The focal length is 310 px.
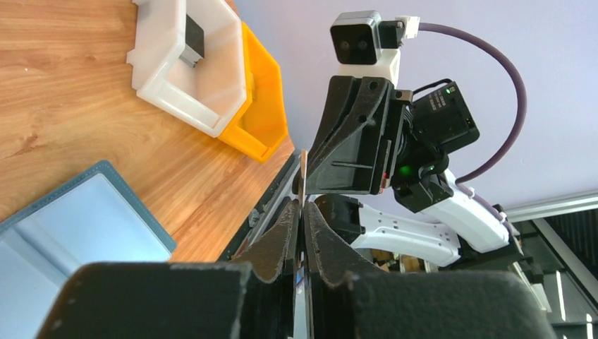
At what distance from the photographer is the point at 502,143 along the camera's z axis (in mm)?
674

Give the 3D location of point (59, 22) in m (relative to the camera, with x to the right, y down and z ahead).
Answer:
(-0.224, -0.137, 0.276)

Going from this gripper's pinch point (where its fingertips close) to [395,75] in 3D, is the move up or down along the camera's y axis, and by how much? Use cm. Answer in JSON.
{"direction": "up", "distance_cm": 10.8}

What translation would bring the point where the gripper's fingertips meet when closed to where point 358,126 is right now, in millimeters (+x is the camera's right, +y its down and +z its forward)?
(44, -54, 93)

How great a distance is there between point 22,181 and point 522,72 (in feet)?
2.56

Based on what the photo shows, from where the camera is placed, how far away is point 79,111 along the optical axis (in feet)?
0.89

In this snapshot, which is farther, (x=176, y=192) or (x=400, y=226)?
(x=400, y=226)

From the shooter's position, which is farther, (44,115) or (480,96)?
(480,96)

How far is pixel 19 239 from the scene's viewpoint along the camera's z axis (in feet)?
0.66

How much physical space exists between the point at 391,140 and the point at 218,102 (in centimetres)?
24.7

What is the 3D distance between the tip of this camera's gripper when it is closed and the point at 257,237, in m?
0.36

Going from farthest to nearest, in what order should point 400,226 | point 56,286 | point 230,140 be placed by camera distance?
point 400,226, point 230,140, point 56,286

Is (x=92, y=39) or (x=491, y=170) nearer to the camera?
(x=92, y=39)

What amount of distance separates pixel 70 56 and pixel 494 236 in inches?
22.61

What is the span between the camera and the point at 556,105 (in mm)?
621

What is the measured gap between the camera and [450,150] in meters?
0.34

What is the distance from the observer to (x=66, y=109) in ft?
0.86

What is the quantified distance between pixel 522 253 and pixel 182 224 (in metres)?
0.49

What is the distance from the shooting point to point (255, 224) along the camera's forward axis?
52.2 cm

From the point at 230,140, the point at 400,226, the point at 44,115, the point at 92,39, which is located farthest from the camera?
the point at 400,226

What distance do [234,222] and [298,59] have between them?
42.7 cm

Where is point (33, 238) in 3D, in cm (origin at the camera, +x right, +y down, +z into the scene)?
(-18.6, 4.5, 20.7)

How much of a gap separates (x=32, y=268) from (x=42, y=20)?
21.0 centimetres

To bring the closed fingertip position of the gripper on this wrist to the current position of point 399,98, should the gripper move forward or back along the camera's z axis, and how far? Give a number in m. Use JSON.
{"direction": "forward", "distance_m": 0.115}

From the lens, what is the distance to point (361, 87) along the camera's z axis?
10.28 inches

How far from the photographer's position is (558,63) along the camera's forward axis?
0.59 meters

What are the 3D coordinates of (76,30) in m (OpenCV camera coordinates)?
(-0.218, -0.136, 0.288)
